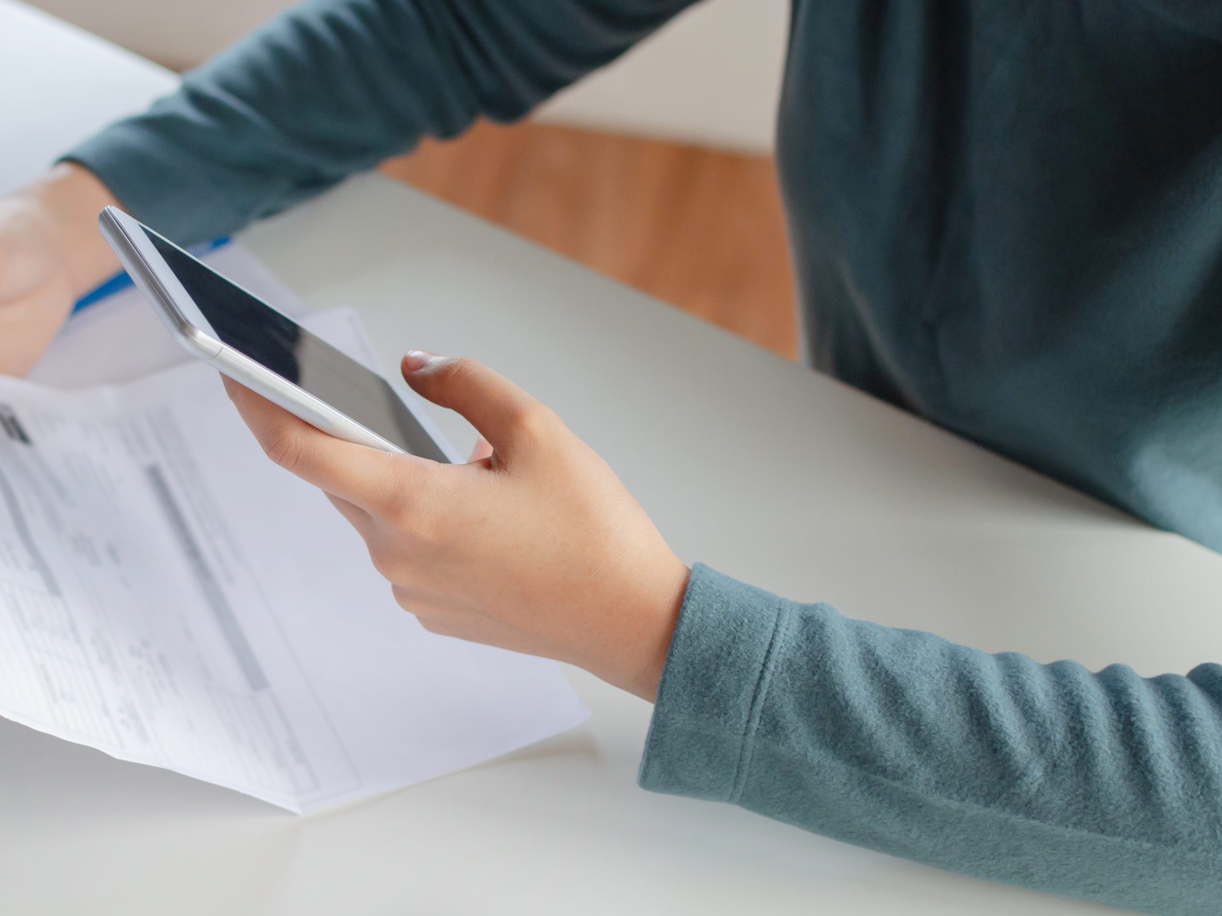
> How long is the phone screen at pixel 298,355 physically?
[a] 1.0 inches
[b] 2.2 inches
[c] 4.7 inches
c
> What's the spatial distance between the phone screen at pixel 298,355 and the white smartphone at pixel 265,346?
[a] 1.7 inches
[b] 0.6 inches
[c] 1.0 inches
[d] 0.3 inches
c
